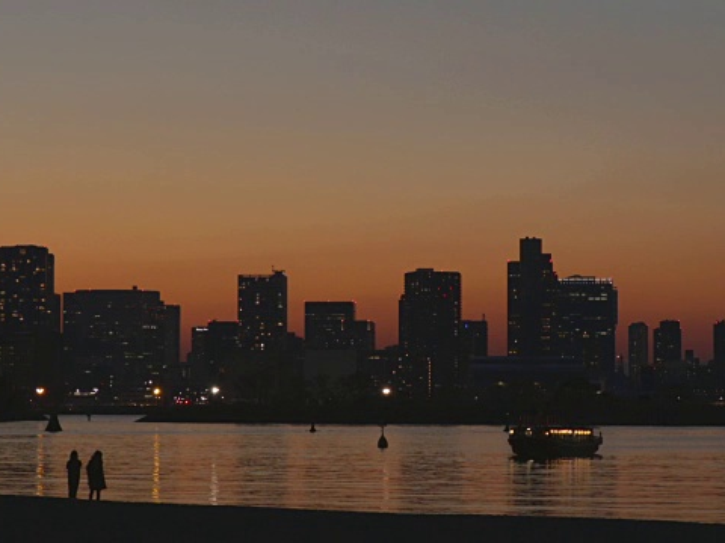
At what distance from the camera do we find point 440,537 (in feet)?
140

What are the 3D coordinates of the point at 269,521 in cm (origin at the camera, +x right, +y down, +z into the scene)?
(-267, 720, 4651)

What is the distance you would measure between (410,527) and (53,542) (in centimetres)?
1032

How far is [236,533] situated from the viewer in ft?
142

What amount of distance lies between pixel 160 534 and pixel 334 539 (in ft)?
15.4

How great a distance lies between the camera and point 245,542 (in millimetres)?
41245

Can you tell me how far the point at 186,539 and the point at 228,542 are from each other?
4.24 ft

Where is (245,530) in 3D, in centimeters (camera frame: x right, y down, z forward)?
(-319, 707, 4408)

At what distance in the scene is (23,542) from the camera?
40.2 metres

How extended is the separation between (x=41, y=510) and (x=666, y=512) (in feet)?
127

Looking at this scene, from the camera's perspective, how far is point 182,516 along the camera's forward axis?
4796 centimetres

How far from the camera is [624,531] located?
45002 millimetres

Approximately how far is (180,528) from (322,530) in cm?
399

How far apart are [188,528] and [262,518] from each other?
340 centimetres

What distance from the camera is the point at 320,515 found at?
48.4 metres

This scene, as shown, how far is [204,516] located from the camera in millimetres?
47825

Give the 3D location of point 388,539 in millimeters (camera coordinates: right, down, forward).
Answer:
(690, 7014, 42348)

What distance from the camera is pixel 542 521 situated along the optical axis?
47102 millimetres
